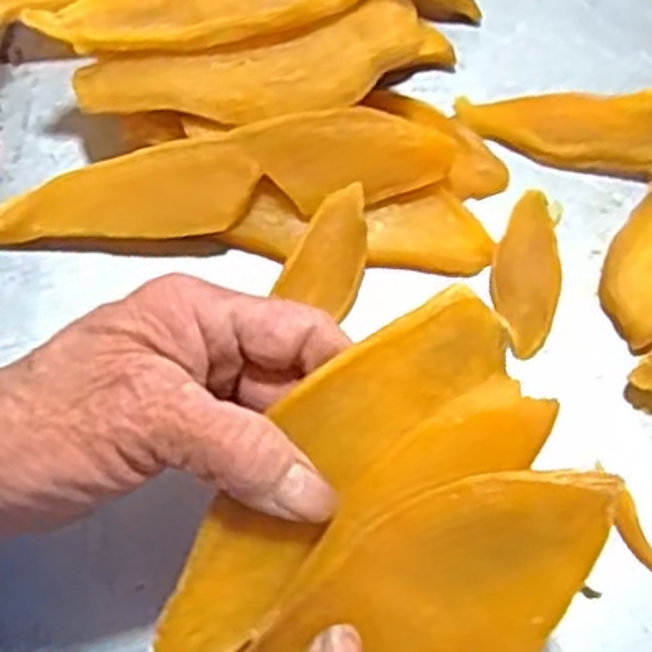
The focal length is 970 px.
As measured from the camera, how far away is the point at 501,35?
1.475 feet

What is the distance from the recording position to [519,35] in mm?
451

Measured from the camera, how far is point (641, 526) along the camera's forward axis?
1.147ft

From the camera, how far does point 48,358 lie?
0.267 m

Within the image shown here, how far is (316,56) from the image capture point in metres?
0.389

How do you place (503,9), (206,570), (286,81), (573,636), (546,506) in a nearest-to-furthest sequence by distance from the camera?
(546,506), (206,570), (573,636), (286,81), (503,9)

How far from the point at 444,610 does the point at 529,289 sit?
6.27 inches

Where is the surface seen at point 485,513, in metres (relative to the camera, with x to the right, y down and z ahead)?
(0.044, 0.052, 0.263)

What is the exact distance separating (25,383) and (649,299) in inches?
9.36

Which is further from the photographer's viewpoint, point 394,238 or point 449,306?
point 394,238

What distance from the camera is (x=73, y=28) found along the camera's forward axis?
1.279ft

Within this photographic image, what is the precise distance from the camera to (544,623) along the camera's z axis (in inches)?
10.50

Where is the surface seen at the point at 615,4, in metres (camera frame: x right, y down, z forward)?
(0.138, -0.153, 0.455)

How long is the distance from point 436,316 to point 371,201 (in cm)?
13.0

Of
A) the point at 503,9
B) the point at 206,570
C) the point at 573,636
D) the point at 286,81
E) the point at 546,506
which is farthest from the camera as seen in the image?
the point at 503,9

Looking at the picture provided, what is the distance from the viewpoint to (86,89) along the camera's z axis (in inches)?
15.58

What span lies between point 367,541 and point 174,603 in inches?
2.36

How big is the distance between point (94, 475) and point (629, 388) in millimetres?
212

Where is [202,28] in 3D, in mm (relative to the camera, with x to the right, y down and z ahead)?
(-47, -115, 385)

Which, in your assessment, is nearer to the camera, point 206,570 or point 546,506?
point 546,506

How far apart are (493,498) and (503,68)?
250 millimetres

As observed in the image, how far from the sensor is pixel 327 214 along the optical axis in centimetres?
38.5
